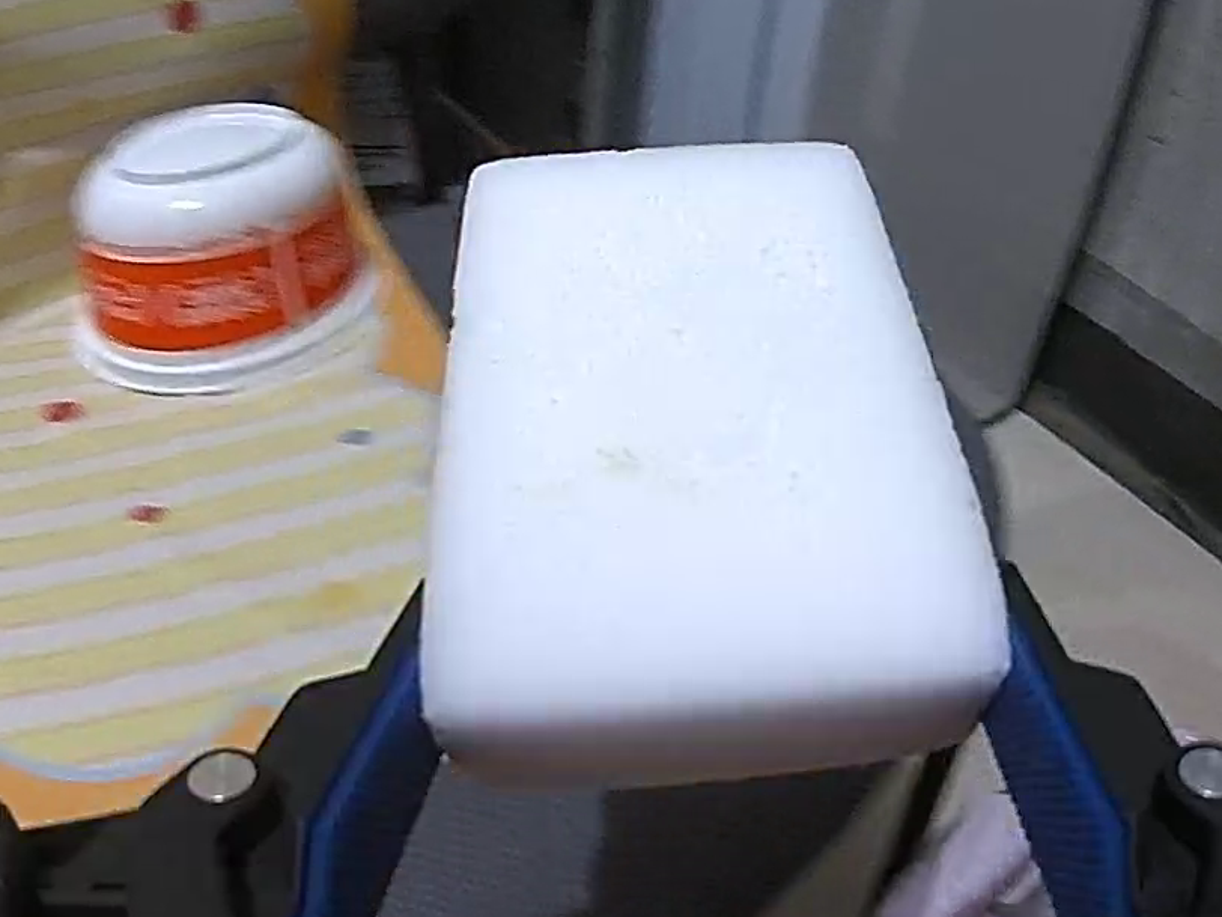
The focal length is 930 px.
**Tell me the width of the white sponge in the real world.
Options: 6 cm | 13 cm**
6 cm

**For this image, determine the depth of the white sponge.
Options: 10 cm | 7 cm**
10 cm

